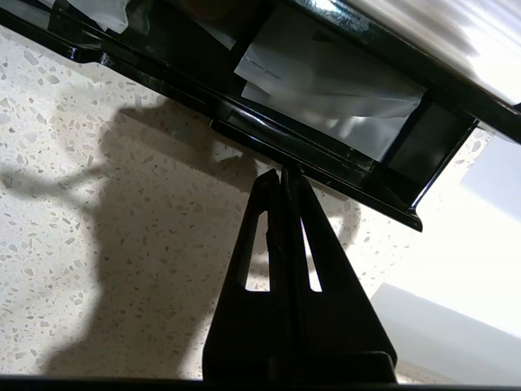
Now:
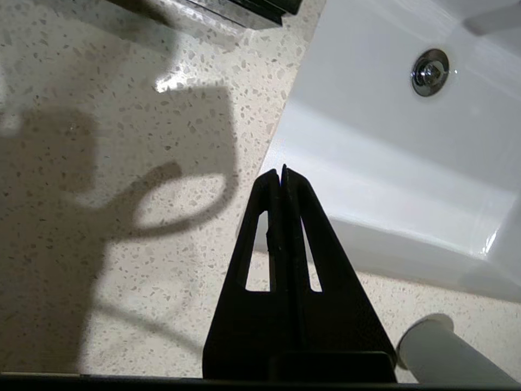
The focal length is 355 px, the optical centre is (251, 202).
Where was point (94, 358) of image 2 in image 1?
out of view
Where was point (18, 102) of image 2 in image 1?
[137, 169]
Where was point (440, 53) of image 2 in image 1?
out of view
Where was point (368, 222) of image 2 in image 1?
[492, 318]
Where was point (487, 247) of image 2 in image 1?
out of view
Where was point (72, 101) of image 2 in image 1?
[192, 174]
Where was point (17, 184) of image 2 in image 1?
[120, 250]
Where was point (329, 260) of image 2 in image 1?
on the gripper
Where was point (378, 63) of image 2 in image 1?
out of view
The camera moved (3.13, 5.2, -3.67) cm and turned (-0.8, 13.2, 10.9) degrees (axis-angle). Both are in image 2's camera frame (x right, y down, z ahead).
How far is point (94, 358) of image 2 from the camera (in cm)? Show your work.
In image 1: out of view, so can't triangulate
Depth by eye ~ 27.3 cm
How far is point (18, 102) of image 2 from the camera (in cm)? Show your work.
In image 1: (137, 169)
Lens distortion: small
Corrected for the turn = (137, 169) rotated by (0.8, -13.2, -10.9) degrees = (33, 193)
Shift in y = 193 - 102 = 91 px
Pixels from centre = 193 - 202 = -9 px
Depth = (focal length * move down - pixels from centre * move ahead) / shift = (355 * 5.2 - (-9) * (-3.67)) / 91 = (1846 - 33.03) / 91 = 1812.97 / 91 = 19.9 cm
